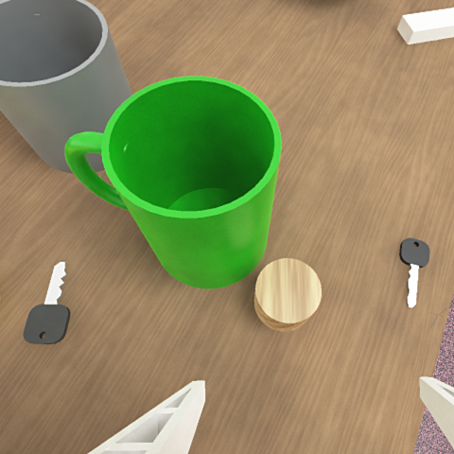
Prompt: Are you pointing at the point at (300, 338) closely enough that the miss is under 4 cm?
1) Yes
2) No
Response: 1)

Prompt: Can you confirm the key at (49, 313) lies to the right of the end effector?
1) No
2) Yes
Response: 1)

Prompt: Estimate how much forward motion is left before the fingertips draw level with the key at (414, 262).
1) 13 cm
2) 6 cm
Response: 1)

